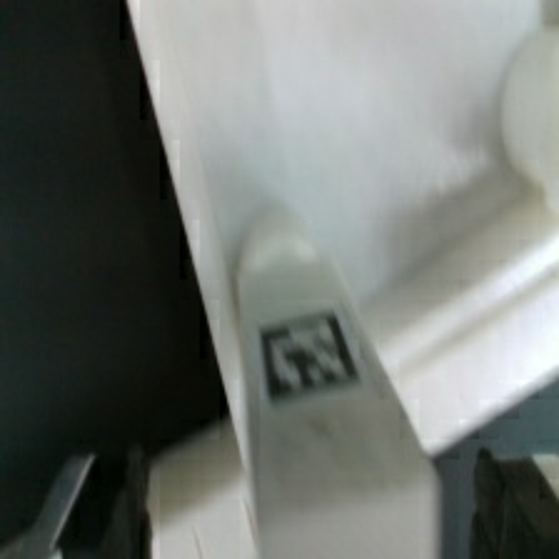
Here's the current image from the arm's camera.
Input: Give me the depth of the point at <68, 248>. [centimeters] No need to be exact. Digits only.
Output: 15
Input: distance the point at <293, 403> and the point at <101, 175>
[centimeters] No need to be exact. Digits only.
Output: 10
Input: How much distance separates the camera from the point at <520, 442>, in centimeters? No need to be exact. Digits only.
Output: 19
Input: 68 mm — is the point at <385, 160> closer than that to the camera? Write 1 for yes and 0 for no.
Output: 0
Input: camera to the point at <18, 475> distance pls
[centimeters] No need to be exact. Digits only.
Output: 17
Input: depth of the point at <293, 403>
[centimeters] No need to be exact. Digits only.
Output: 8
